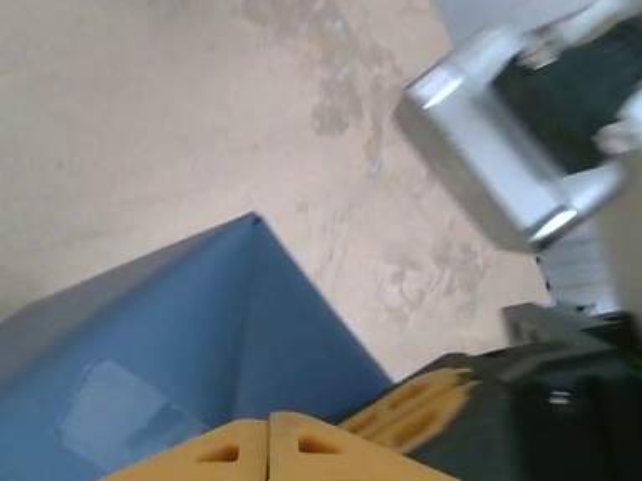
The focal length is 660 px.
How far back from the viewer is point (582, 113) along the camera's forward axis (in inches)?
4.45

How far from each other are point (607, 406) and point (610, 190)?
3.8 cm

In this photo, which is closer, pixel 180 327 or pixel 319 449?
pixel 319 449

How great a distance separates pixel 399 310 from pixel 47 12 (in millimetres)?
289

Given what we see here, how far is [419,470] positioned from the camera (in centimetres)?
7.7

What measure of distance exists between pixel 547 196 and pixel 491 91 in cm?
2.2

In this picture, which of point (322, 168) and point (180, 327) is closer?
point (180, 327)

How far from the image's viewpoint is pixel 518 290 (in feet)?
1.923

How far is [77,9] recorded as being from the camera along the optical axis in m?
0.306

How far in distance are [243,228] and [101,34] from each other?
0.653 feet

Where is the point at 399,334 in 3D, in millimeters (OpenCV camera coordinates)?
(52, 63, 450)

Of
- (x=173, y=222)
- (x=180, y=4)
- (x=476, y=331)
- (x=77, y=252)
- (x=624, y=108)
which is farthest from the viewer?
(x=476, y=331)

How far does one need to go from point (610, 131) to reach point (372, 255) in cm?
33.2

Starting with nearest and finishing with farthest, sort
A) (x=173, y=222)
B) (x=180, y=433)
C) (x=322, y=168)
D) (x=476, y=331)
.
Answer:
(x=180, y=433)
(x=173, y=222)
(x=322, y=168)
(x=476, y=331)

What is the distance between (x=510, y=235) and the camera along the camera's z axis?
13.0cm

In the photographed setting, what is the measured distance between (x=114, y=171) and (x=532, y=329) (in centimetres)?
21.9

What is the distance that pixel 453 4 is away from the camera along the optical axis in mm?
645

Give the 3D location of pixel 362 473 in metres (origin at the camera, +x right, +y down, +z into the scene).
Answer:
(0.005, 0.026, 0.075)

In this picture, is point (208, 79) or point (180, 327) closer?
point (180, 327)

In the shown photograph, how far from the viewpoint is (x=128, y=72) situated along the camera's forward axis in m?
0.322

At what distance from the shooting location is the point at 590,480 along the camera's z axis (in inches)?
4.66

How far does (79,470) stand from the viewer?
13.0 centimetres

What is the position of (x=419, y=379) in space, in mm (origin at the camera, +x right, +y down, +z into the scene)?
(22, 32, 154)
